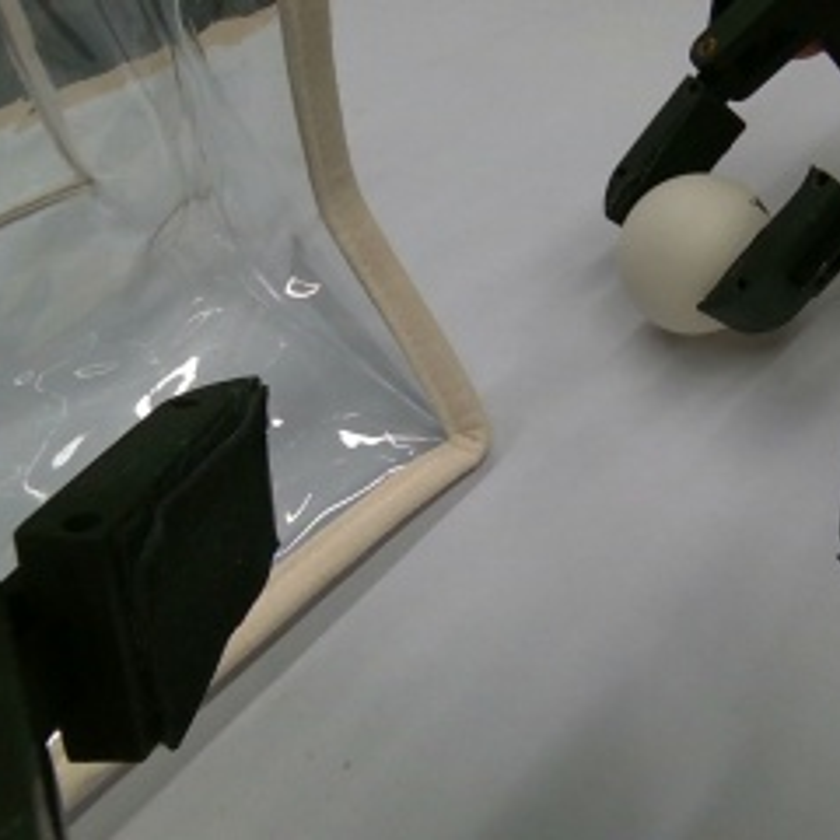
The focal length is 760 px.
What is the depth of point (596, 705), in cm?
14.5
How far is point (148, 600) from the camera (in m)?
0.070
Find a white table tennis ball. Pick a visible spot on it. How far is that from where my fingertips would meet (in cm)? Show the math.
Where the fingertips would meet: pixel (575, 433), depth ≈ 11.2 cm
White table tennis ball: pixel (694, 218), depth ≈ 18.4 cm
Forward = object depth - fingertip depth = 18.4 - 11.2 = 7.2 cm
Right of the fingertips ≈ 3.5 cm
Down from the fingertips ≈ -5.1 cm
Distance = √(forward² + right² + down²) = √(7.2² + 3.5² + (-5.1)²) = 9.5 cm
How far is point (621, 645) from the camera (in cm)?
15.4
